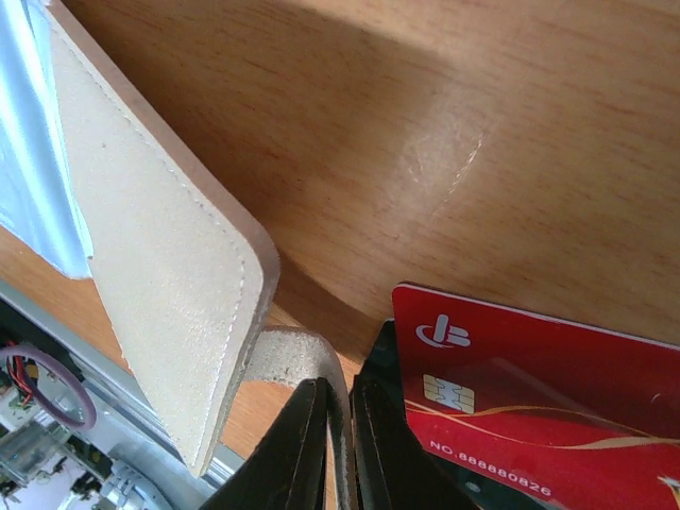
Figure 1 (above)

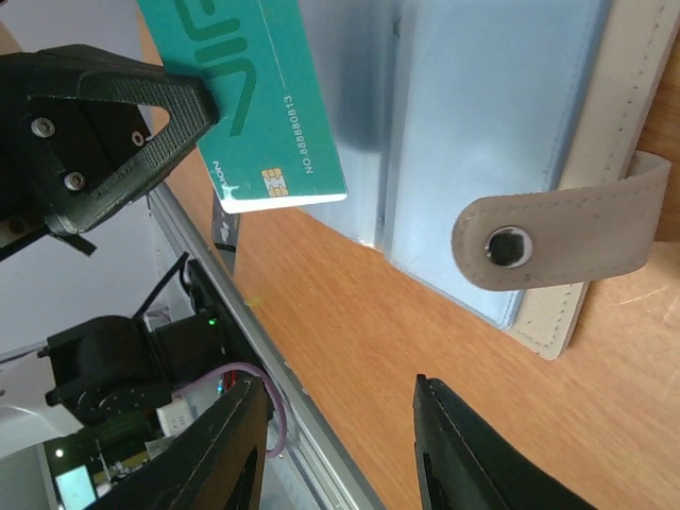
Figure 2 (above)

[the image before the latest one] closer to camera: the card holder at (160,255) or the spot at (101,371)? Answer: The card holder at (160,255) is the nearer one.
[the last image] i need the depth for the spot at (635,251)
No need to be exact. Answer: The camera is 3 inches from the spot at (635,251).
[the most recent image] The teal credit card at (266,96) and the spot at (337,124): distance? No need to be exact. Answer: Straight line: 2 inches.
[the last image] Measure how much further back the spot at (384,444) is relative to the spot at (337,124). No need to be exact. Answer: Something like 2 inches.
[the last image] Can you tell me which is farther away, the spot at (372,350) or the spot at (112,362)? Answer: I'd go with the spot at (112,362).
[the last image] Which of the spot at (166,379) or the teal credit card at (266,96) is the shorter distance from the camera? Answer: That's the teal credit card at (266,96).
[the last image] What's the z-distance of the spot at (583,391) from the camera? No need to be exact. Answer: Roughly 5 inches.
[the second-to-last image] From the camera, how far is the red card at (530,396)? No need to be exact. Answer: The camera is 3 inches from the red card at (530,396).
